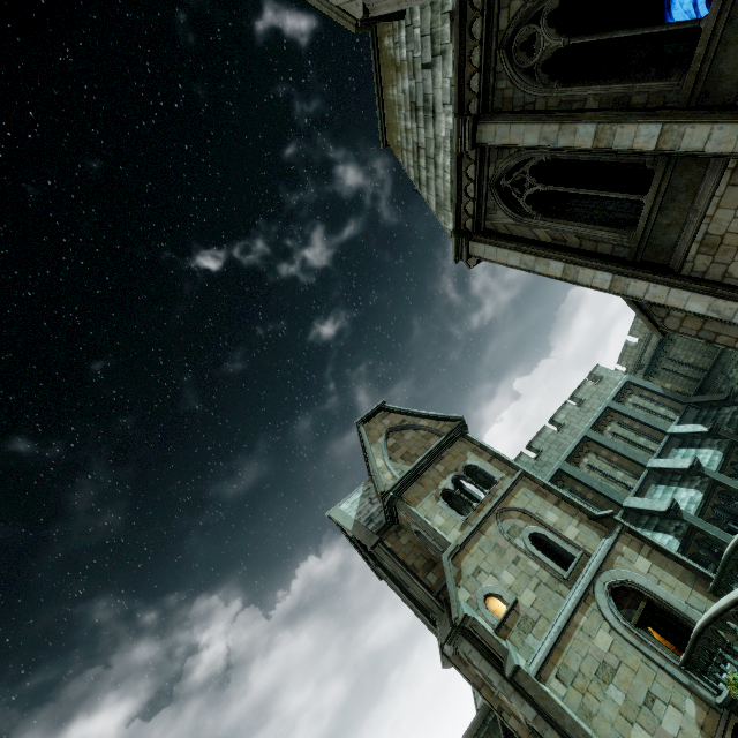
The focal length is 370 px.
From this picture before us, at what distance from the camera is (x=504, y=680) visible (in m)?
14.5

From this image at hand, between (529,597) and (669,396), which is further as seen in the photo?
(669,396)

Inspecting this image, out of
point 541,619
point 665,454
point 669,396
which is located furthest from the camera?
point 669,396

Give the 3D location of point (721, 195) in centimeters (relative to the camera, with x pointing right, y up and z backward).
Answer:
(741, 365, -776)

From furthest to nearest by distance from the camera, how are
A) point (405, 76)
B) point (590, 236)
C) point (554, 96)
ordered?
1. point (405, 76)
2. point (590, 236)
3. point (554, 96)

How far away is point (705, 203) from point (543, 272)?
3.74 m

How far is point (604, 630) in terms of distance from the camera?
534 inches

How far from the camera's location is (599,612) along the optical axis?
550 inches

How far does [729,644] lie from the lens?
10.5 meters

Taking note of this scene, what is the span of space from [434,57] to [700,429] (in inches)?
912

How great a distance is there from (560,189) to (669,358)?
82.1ft

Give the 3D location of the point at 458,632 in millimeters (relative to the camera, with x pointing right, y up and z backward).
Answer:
(3813, -11241, -15742)

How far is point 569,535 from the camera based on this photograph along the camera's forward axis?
16.4m

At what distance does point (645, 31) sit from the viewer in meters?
7.62

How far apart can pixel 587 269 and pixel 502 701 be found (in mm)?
19014

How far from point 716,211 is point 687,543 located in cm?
1574

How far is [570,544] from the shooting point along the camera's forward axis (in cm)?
1619

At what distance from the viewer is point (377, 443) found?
69.7 feet

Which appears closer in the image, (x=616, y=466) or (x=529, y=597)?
(x=529, y=597)

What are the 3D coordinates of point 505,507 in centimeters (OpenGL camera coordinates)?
(656, -667, -1770)

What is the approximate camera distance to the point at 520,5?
8719mm

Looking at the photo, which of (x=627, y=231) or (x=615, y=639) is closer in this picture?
(x=627, y=231)

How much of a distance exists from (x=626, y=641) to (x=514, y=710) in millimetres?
6542
